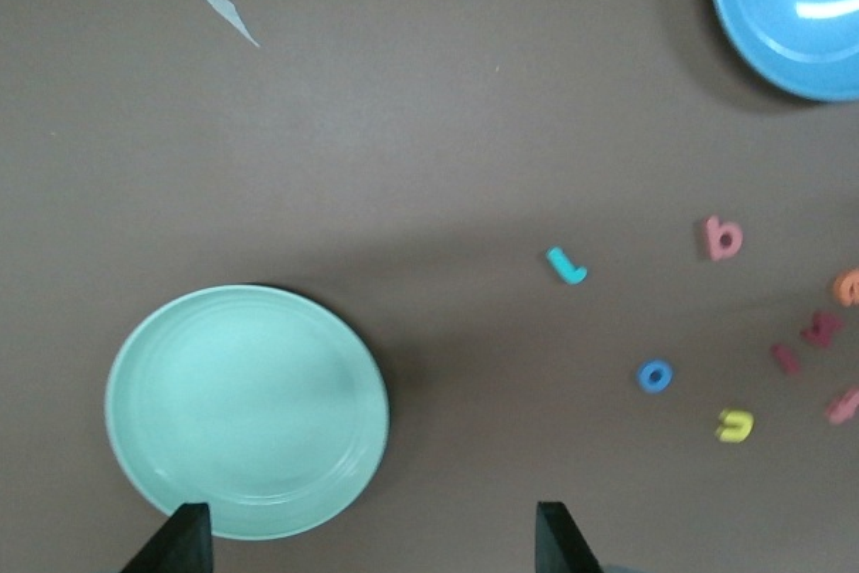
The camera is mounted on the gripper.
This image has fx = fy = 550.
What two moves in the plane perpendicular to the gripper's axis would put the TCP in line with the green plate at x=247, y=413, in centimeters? Left 11.2 cm / down 4.1 cm.
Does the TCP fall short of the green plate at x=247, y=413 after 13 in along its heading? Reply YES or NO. NO.
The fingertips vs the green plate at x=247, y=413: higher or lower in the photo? Lower.
